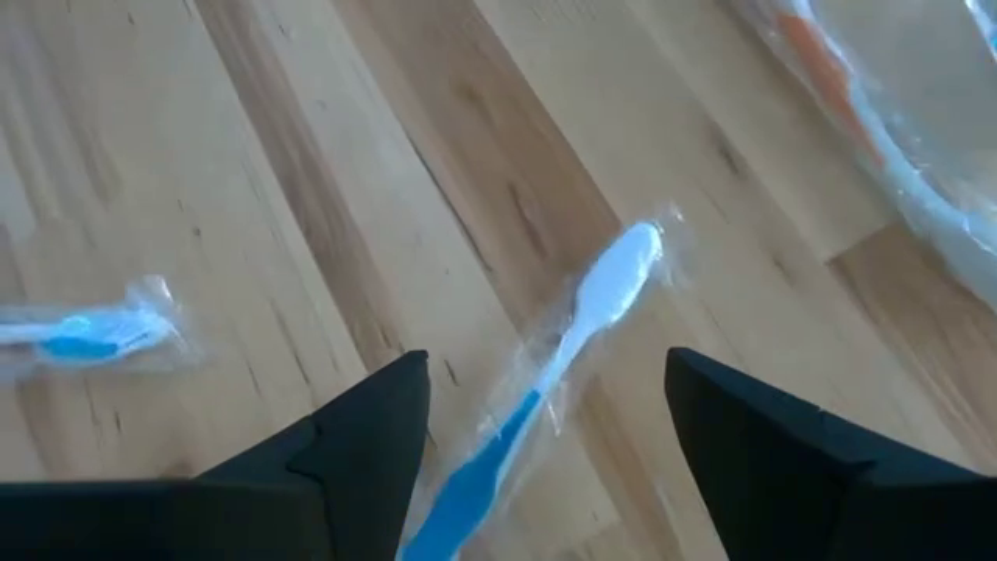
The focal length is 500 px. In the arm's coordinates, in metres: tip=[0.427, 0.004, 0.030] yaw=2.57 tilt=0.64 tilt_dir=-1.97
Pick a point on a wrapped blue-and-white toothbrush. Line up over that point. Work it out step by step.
Wrapped blue-and-white toothbrush: pixel (549, 374)
Going straight down, the gripper lands at: (559, 371)
Error right in the picture ≈ -0.003 m
Error up in the picture ≈ -0.001 m
Picture right, in the arm's axes = (cos(yaw), sin(yaw)) = (cos(2.57), sin(2.57)) = (-0.841, 0.541)
Picture up, in the arm's axes = (-sin(yaw), cos(yaw)) = (-0.541, -0.841)
Move = error right × picture right + error up × picture up = -0.003 × (-0.841, 0.541) + (-0.001) × (-0.541, -0.841) = (0.003, -0.001) m
Goal = tip + move = (0.427, 0.004) + (0.003, -0.001) = (0.430, 0.003) m
Length of the move = √(0.003² + (-0.001)²) = 0.003 m
Lined up before moving (within 0.02 m)? 0.003 < 0.02, so yes
